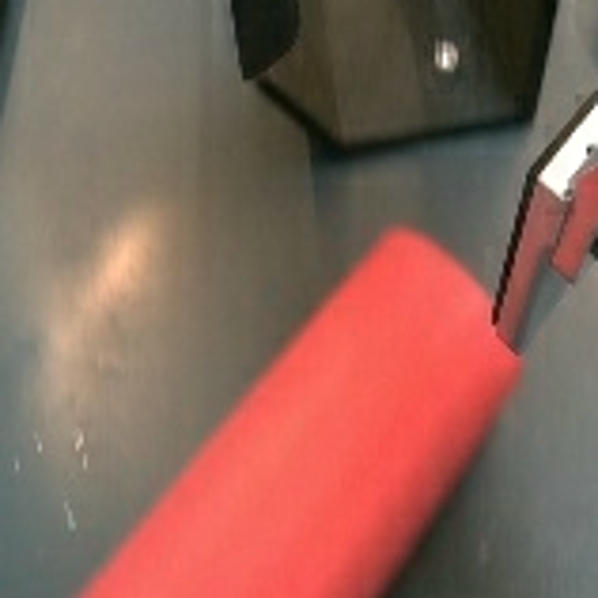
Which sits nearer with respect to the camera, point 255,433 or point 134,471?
point 255,433

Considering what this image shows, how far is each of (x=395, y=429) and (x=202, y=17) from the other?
192 mm

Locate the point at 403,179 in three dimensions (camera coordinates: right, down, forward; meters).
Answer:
(0.040, -0.034, 0.221)

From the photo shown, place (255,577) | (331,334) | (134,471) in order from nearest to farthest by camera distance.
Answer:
(255,577), (331,334), (134,471)

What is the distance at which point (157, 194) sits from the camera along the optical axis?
23.4cm

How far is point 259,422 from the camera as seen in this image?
5.95 inches

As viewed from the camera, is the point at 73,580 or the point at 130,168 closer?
the point at 73,580

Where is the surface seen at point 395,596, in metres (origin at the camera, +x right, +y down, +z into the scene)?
(0.027, 0.061, 0.161)

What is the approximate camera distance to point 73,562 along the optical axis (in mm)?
179

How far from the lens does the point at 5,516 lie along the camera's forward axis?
18.7 centimetres

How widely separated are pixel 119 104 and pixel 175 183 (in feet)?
0.15

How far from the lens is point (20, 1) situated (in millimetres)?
297

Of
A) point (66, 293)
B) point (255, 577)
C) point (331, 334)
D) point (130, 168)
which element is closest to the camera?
point (255, 577)

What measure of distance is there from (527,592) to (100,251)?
16.9 cm

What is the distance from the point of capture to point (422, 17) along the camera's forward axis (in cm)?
24.8

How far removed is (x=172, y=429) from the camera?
0.19 metres

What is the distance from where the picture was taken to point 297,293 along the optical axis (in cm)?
20.6

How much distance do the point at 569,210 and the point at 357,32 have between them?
16.4 cm

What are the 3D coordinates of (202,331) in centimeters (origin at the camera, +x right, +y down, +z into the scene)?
(-3.2, 0.8, 20.5)

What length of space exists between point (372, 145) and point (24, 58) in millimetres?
167

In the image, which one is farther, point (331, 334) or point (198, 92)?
point (198, 92)

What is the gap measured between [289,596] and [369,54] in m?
0.17

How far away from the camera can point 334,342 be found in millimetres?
156
